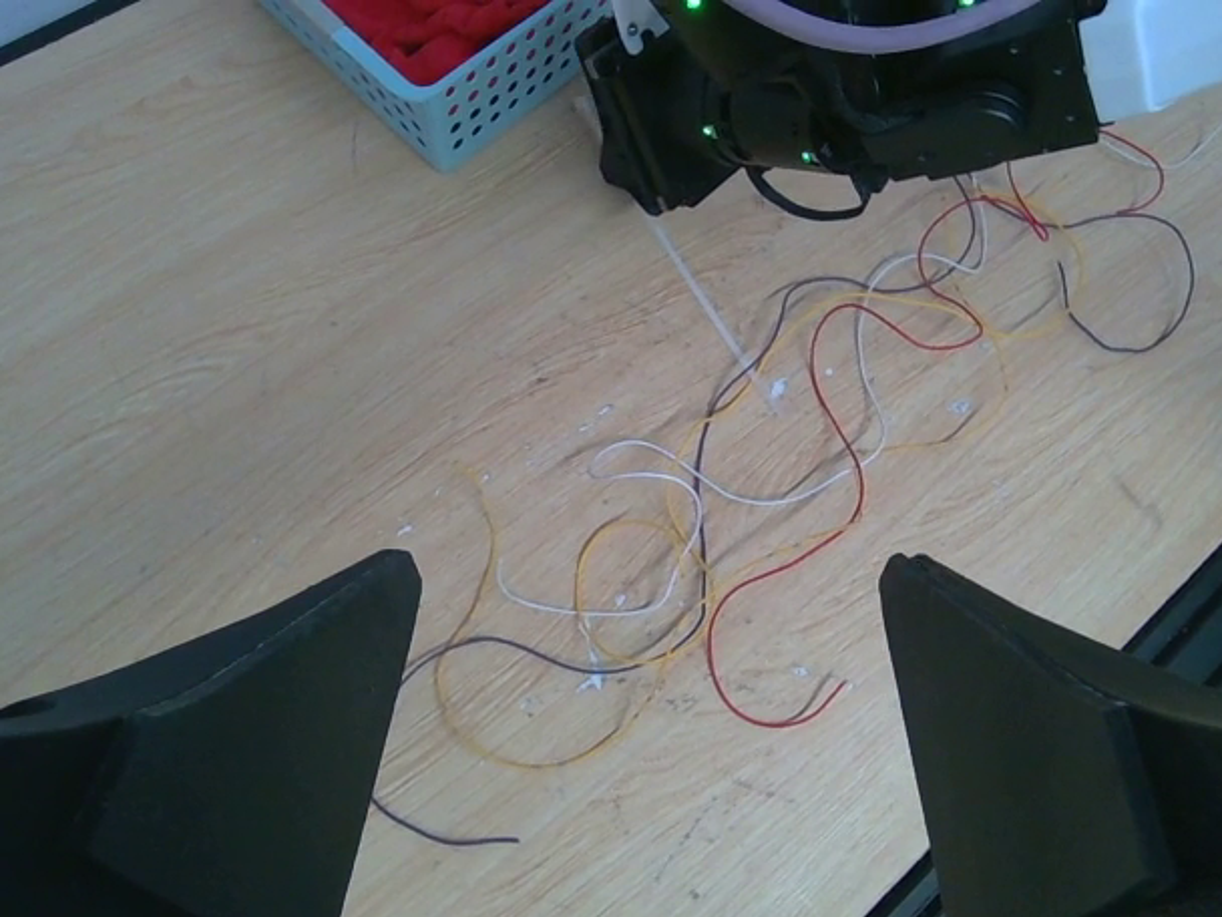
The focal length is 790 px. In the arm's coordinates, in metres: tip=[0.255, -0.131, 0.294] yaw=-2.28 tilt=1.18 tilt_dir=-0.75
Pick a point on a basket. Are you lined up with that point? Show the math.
Basket: at (449, 119)
Where the gripper would land if lowered vertically: (585, 673)
Gap right in the image ≈ -0.085 m
Gap up in the image ≈ 0.302 m
Image right, in the arm's axes = (cos(yaw), sin(yaw)) = (cos(-2.28), sin(-2.28)) = (-0.651, -0.759)
Image up, in the arm's axes = (-sin(yaw), cos(yaw)) = (0.759, -0.651)
Move = gap right × image right + gap up × image up = -0.085 × (-0.651, -0.759) + 0.302 × (0.759, -0.651) = (0.285, -0.132) m
New position = tip + move = (0.255, -0.131) + (0.285, -0.132) = (0.540, -0.263) m
Distance to move = √(0.285² + (-0.132)²) = 0.314 m
Lined up (within 0.02 m)? 0.314 ≥ 0.02, so no
